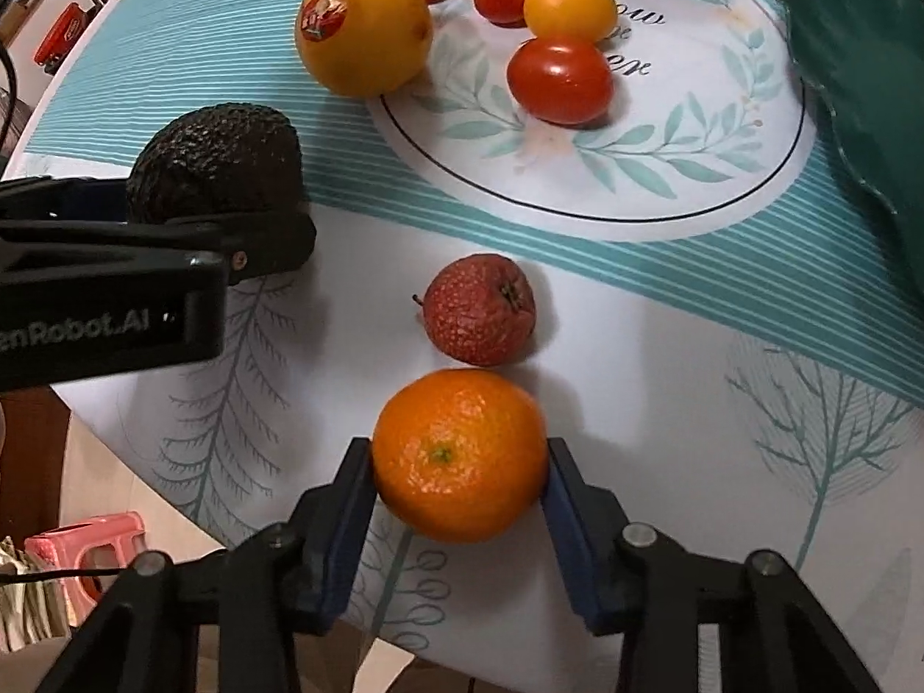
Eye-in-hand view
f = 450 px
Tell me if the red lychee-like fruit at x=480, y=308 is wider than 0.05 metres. no
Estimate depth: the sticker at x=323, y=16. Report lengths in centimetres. 12 centimetres
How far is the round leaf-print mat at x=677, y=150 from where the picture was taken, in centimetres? 14 centimetres
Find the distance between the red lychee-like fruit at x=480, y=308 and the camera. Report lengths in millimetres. 112 millimetres
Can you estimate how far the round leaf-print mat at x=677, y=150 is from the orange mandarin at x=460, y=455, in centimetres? 13 centimetres
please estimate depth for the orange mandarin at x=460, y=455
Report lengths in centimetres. 10 centimetres
